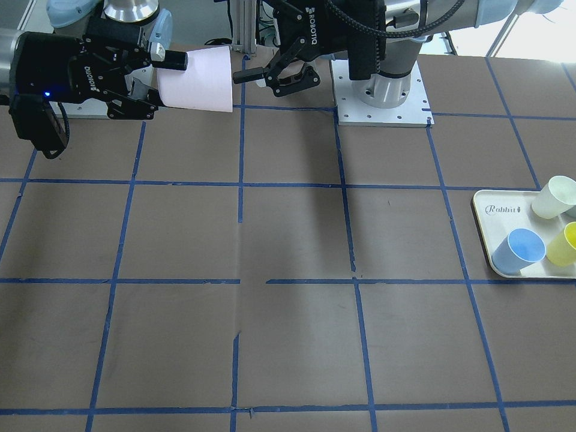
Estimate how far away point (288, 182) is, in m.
0.980
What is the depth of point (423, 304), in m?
0.849
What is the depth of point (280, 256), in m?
0.885
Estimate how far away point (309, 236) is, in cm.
90.7
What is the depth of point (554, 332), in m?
0.831
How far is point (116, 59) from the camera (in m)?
0.469
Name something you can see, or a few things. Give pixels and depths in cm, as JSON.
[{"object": "cream plastic tray", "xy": [500, 213], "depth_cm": 96.1}, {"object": "cream plastic cup", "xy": [560, 193], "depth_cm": 93.9}, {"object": "aluminium frame post", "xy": [244, 11], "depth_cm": 108.7}]
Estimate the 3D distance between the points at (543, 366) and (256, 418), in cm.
55.2
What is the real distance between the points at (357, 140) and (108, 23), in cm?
72.3
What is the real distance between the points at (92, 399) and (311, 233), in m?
0.523
